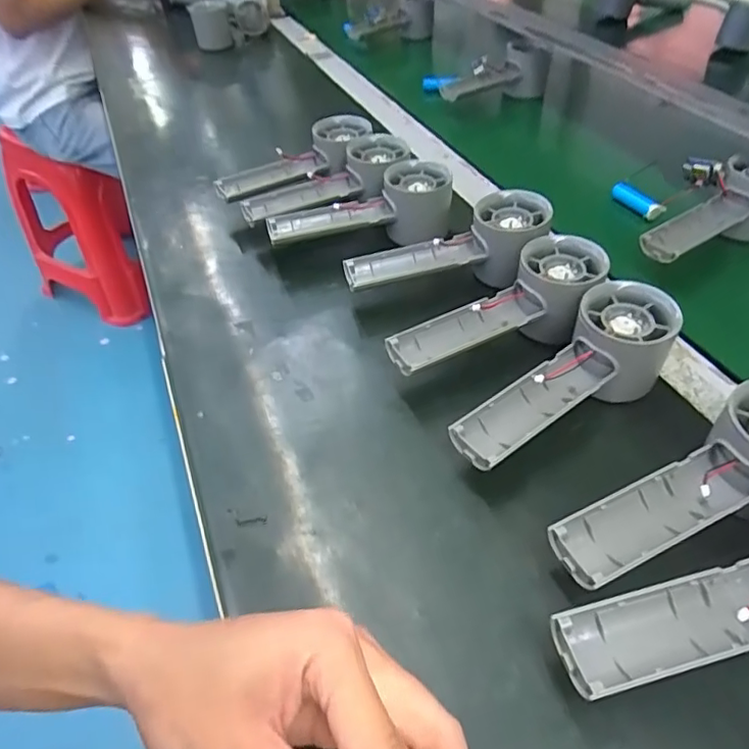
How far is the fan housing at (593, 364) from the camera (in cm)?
34.4
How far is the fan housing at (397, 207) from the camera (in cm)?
49.9
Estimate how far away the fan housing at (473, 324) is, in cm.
38.8
